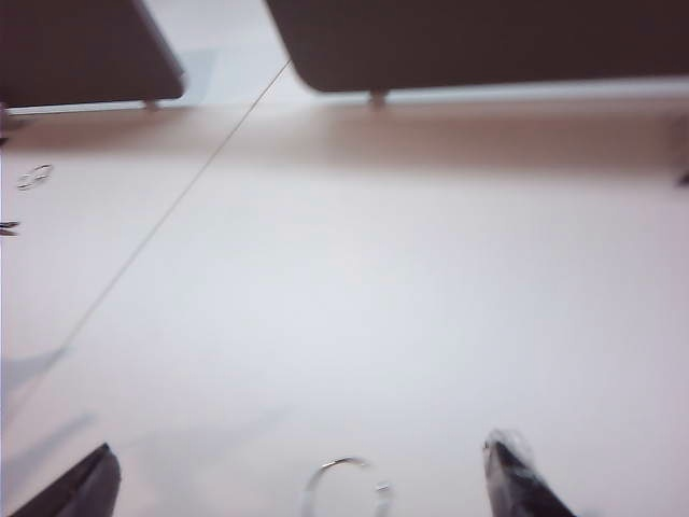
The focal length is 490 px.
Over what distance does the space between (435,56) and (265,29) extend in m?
0.501

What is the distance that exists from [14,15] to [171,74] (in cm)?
25.0

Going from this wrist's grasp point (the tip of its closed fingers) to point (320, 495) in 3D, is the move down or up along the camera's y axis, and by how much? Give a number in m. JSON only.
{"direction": "down", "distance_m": 0.119}

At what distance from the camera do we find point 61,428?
1.383 ft

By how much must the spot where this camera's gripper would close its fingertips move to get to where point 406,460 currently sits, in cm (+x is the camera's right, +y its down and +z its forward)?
(4.5, 9.5, 22.4)

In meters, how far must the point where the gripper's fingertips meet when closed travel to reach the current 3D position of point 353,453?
0.256

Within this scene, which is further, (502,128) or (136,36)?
(136,36)

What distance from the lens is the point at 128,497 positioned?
0.361 meters

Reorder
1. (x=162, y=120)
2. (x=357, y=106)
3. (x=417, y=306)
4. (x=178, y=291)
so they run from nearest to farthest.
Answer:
(x=417, y=306)
(x=178, y=291)
(x=357, y=106)
(x=162, y=120)

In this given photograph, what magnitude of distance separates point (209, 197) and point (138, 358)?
0.219 m

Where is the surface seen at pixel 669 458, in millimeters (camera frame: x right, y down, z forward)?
(181, 114, 278)

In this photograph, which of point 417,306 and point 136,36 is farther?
point 136,36

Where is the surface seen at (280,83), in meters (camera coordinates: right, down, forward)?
(-0.107, -0.263, 0.745)

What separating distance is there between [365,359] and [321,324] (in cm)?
5.5

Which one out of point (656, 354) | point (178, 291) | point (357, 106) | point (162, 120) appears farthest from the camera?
point (162, 120)

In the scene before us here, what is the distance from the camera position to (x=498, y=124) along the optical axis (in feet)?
1.740

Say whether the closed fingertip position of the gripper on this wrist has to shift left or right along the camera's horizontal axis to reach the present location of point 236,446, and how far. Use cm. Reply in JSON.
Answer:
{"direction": "left", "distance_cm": 7.5}

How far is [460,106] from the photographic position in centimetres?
57.4

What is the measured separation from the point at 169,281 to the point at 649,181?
46.1 centimetres

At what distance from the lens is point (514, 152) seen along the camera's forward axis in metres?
0.494

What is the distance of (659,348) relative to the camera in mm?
321

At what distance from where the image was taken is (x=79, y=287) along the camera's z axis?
1.796ft

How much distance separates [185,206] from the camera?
59.5 centimetres

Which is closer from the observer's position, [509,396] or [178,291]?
[509,396]

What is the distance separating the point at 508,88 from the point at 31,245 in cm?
62.4

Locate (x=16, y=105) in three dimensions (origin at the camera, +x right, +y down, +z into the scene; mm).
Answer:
(-602, -274, 884)

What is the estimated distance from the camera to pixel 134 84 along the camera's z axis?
28.97 inches
